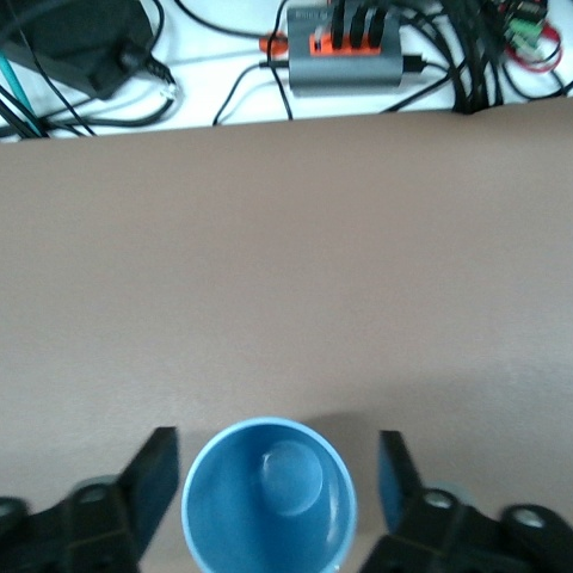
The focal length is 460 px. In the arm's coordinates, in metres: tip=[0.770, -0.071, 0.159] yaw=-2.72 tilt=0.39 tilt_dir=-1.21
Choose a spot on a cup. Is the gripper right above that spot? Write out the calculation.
Cup: pixel (270, 494)
Where the gripper would land: (288, 451)
Offset right in the image ~ -0.012 m
Offset up in the image ~ -0.026 m
Image right, in the arm's axes = (cos(yaw), sin(yaw)) = (cos(-2.72), sin(-2.72)) = (-0.912, -0.409)
Image up, in the arm's axes = (-sin(yaw), cos(yaw)) = (0.409, -0.912)
Move = offset right * image right + offset up * image up = -0.012 * (-0.912, -0.409) + (-0.026) * (0.409, -0.912) = (0.000, 0.029) m
Goal = tip + move = (0.770, -0.071) + (0.000, 0.029) = (0.770, -0.042) m
Length of the move = sqrt(0.000**2 + 0.029**2) = 0.029 m
Lined up (within 0.02 m)? 0.029 >= 0.02, so no
